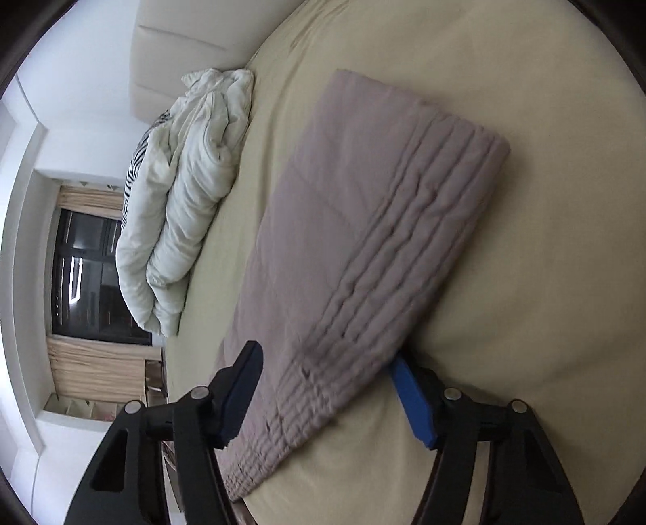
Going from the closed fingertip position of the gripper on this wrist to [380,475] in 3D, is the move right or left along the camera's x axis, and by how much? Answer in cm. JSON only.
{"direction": "right", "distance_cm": 4.1}

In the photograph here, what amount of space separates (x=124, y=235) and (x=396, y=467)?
2.544 ft

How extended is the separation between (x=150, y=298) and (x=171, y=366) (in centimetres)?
62.8

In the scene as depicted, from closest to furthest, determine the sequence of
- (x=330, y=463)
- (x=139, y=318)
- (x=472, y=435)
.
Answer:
(x=472, y=435), (x=330, y=463), (x=139, y=318)

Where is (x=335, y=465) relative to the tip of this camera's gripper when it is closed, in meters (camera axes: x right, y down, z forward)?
(0.010, 0.118, 0.036)

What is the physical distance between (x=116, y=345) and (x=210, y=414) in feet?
11.31

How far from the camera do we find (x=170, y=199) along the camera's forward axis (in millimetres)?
511

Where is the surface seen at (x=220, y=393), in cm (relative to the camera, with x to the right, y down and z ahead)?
(-3.5, 3.9, 7.4)

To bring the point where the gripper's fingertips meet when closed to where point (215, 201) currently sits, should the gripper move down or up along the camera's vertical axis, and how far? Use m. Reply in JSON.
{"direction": "up", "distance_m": 0.223}

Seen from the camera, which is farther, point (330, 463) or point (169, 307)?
point (169, 307)

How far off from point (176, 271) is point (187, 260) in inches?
2.67

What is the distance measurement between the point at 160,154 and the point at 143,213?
164 millimetres

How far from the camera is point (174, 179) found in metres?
0.48

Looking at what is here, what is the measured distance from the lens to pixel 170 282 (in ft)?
2.34

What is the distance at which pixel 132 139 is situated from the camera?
1681 millimetres

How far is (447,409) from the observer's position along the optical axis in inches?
2.50

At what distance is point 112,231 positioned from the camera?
2.40 metres

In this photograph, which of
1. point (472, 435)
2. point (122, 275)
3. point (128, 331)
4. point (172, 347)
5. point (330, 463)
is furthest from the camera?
point (128, 331)

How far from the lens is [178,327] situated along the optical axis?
0.93 m

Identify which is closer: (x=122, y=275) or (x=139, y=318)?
(x=122, y=275)

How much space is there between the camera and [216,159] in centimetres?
43.0

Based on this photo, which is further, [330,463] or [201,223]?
[201,223]

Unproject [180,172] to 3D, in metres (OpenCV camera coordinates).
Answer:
(-0.327, -0.247, 0.464)

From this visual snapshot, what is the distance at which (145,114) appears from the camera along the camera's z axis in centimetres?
116.0

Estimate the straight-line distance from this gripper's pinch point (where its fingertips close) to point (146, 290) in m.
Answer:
0.90

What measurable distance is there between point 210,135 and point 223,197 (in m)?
0.15

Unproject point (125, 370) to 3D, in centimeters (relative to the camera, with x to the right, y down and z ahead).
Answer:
(-252.0, 115.7, 227.1)
